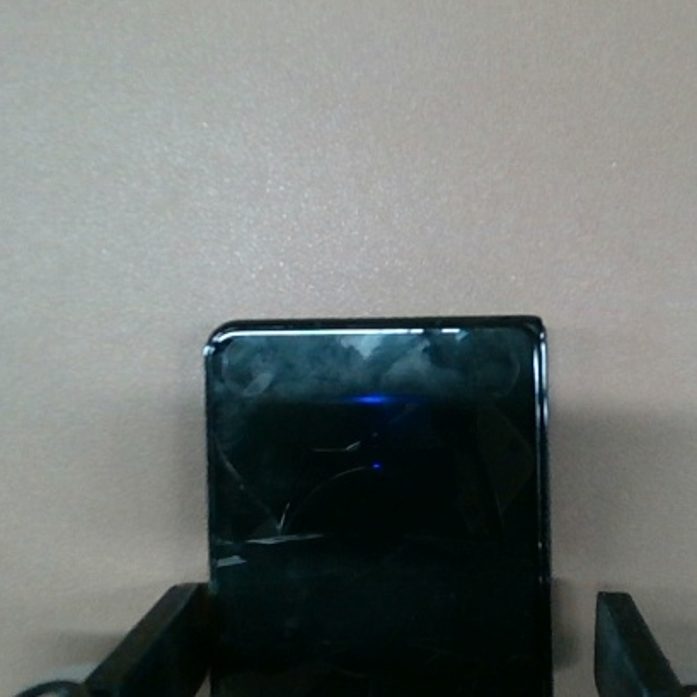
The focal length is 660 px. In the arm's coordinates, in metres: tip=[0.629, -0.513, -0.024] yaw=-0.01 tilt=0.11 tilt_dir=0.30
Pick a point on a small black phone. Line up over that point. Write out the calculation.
Small black phone: at (380, 503)
Spot straight below the gripper: (403, 606)
Gap right in the picture ≈ -0.005 m
Gap up in the picture ≈ 0.034 m
Picture right, in the arm's axes = (cos(yaw), sin(yaw)) = (cos(-0.01), sin(-0.01)) = (1.000, -0.010)
Picture up, in the arm's axes = (-sin(yaw), cos(yaw)) = (0.010, 1.000)
Move = gap right · picture right + gap up · picture up = -0.005 · (1.000, -0.010) + 0.034 · (0.010, 1.000) = (-0.005, 0.034) m
New position = tip + move = (0.629, -0.513) + (-0.005, 0.034) = (0.624, -0.479) m
Length of the move = √((-0.005)² + 0.034²) = 0.034 m
Already lined up (within 0.02 m)? 0.034 ≥ 0.02, so no
